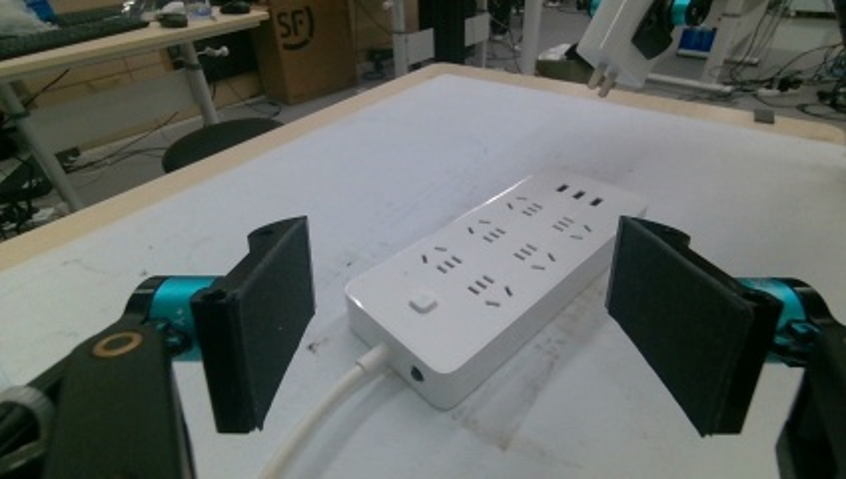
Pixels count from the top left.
Give the power strip's coordinates in the camera frame, in centimetres, with axes x right, y down, z forward.
(2.3, 3.0, 24.1)
